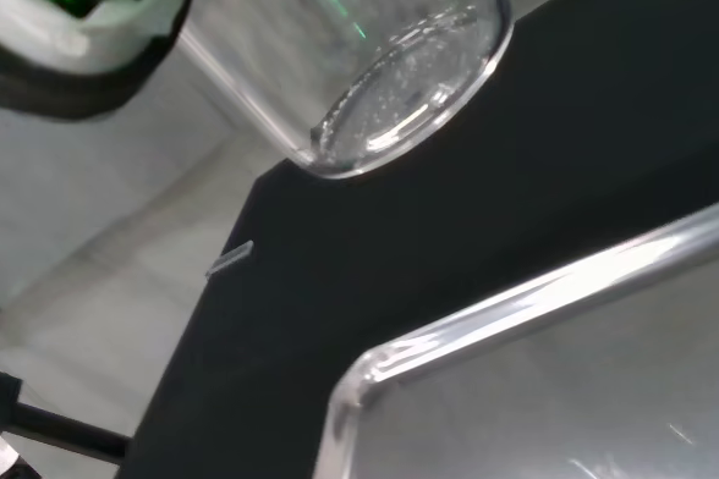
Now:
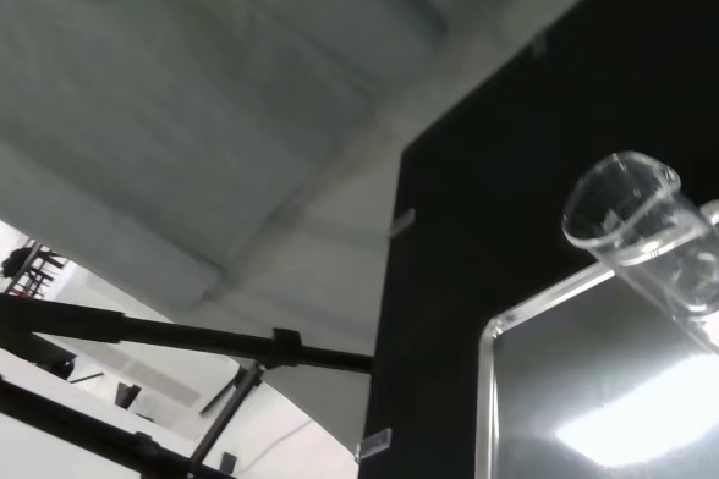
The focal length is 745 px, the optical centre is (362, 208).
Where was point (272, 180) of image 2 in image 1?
[88, 204]
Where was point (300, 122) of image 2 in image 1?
[140, 135]
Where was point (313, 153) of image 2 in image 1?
[150, 180]
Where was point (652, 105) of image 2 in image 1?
[620, 111]
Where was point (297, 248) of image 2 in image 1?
[104, 302]
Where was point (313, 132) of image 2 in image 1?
[155, 152]
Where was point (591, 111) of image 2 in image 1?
[523, 123]
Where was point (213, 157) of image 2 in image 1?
[15, 156]
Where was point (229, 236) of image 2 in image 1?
[16, 269]
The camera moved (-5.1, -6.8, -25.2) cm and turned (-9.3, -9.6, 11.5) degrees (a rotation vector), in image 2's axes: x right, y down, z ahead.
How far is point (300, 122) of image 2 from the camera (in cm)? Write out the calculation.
In image 1: (140, 135)
Lens distortion: small
With the camera's turn undone = (140, 135) rotated by (9.3, 9.6, -11.5) degrees = (244, 49)
Parallax in y = 49 − 122 = -73 px
Pixels from centre = 49 − 208 = -159 px
Depth = (focal length × move down − pixels from centre × move ahead) / parallax = (745 × (-6.8) − (-159) × (-25.2)) / (-73) = (-5066 − 4006.8) / (-73) = -9072.8 / (-73) = 124.3 cm
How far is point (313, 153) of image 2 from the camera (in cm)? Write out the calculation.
In image 1: (150, 180)
Lens distortion: small
With the camera's turn undone = (150, 180) rotated by (9.3, 9.6, -11.5) degrees = (264, 91)
Parallax in y = 91 − 153 = -62 px
Pixels from centre = 91 − 208 = -117 px
Depth = (focal length × move down − pixels from centre × move ahead) / parallax = (745 × (-6.8) − (-117) × (-25.2)) / (-62) = (-5066 − 2948.4) / (-62) = -8014.4 / (-62) = 129.3 cm
